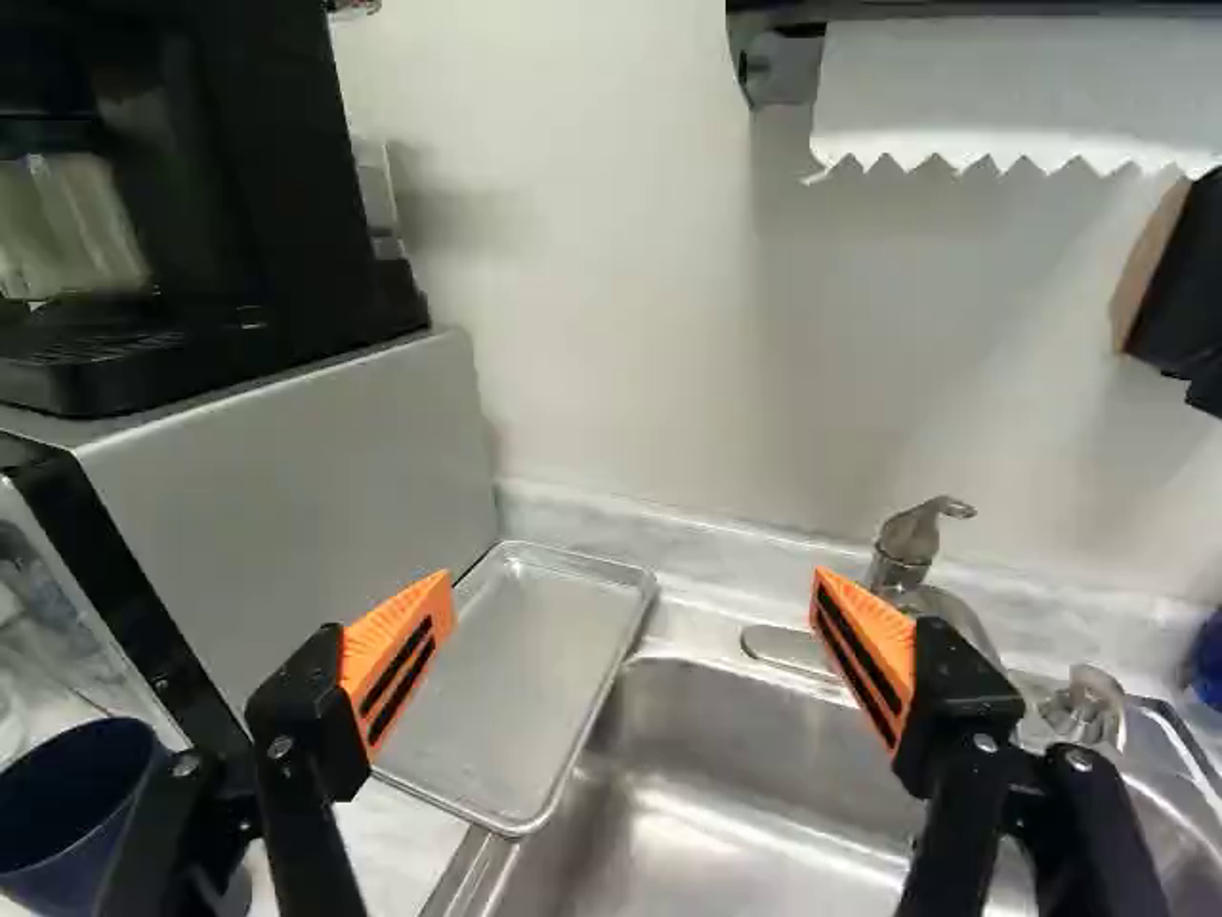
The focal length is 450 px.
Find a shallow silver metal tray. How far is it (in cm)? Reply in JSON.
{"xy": [489, 736], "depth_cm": 40.2}
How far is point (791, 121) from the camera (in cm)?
36.8
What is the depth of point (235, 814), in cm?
9.9
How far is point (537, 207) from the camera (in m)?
0.463
